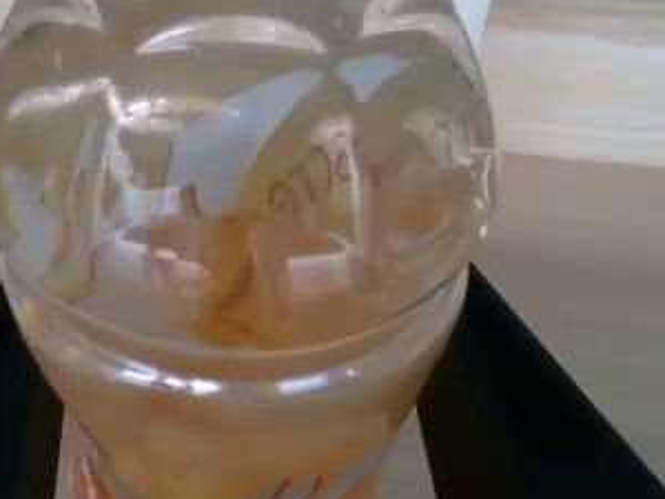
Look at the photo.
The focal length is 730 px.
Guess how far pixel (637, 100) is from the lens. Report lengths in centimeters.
Maybe 47.7 centimeters.
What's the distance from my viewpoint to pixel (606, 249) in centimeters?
About 41.4 centimeters.
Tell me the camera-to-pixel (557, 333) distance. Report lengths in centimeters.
Roughly 35.5 centimeters.
